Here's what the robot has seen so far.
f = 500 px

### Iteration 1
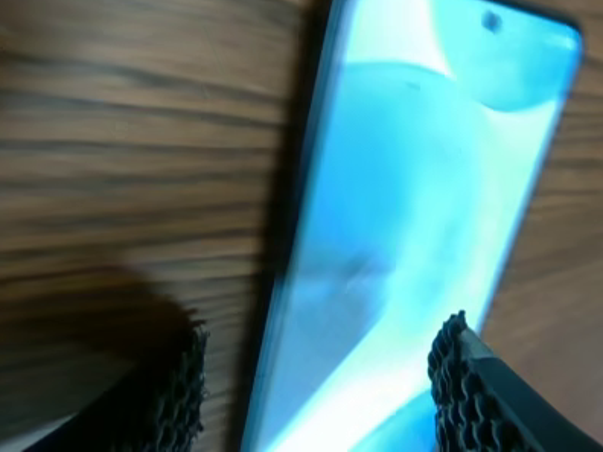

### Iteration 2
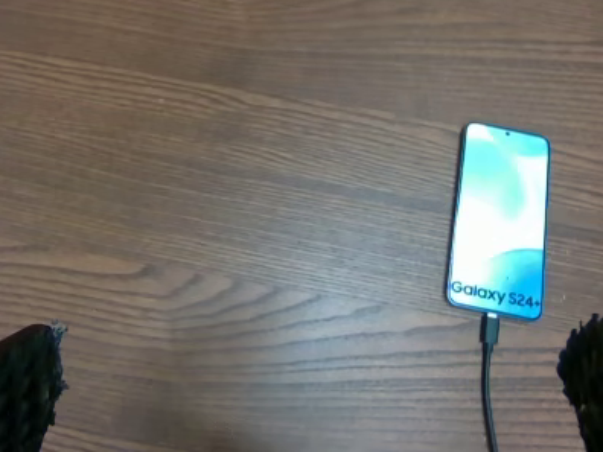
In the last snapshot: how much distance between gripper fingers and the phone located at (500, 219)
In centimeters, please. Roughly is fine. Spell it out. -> Thirty-five centimetres
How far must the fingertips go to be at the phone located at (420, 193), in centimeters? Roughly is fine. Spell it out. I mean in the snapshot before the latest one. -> Four centimetres
